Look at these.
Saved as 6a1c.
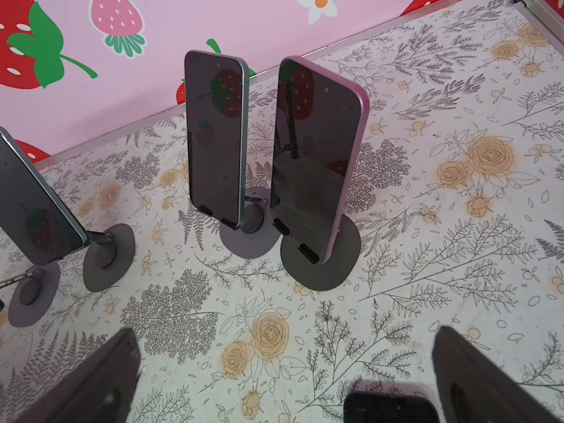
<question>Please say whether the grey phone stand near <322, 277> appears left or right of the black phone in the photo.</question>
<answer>Right</answer>
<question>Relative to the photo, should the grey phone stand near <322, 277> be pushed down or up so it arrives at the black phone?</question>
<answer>Up</answer>
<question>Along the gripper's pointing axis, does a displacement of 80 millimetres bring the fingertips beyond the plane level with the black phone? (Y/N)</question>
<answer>N</answer>
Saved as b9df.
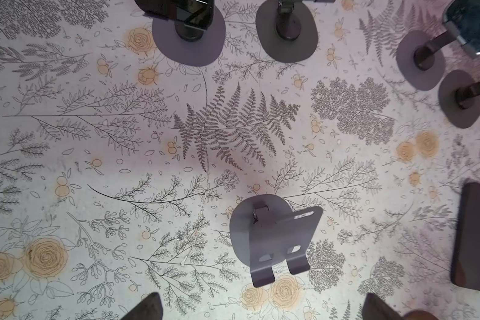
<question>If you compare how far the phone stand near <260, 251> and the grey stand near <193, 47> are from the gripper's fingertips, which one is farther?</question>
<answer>The grey stand</answer>
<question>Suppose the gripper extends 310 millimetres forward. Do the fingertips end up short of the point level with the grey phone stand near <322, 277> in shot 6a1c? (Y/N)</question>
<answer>N</answer>
